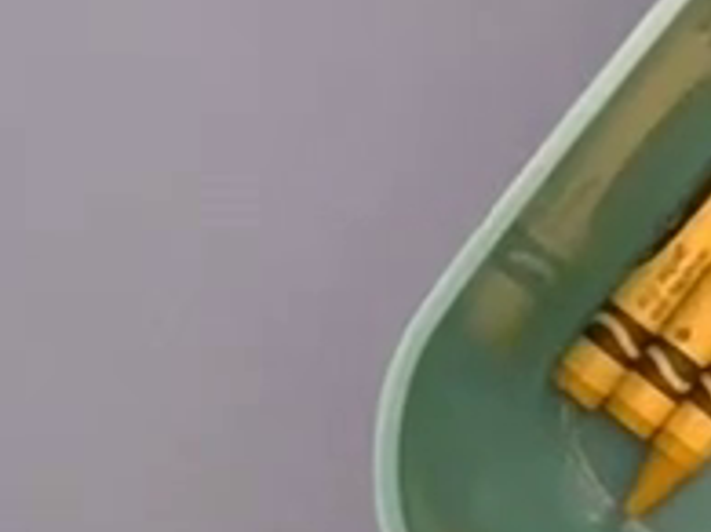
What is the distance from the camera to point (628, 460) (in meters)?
0.173

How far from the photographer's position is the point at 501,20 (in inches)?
7.05

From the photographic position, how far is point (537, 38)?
0.178 m

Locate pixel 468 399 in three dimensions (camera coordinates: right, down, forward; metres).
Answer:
(0.016, 0.019, 0.169)

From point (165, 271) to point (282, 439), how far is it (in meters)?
0.030

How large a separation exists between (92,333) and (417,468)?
0.252ft

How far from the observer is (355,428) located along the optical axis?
0.604ft

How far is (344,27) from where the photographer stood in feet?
0.604

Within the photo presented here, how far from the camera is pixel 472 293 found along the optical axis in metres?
0.124

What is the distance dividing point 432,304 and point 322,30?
0.247 feet

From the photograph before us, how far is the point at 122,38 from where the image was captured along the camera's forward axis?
191 millimetres

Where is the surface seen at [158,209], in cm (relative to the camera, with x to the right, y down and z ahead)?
(-2.7, -0.8, 19.0)

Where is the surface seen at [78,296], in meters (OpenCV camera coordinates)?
(-0.039, 0.005, 0.193)

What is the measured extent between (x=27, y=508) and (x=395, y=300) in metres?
0.065

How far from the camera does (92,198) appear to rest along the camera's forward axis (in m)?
0.193

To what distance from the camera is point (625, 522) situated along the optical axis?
6.84 inches

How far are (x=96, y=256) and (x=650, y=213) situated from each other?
0.082 m
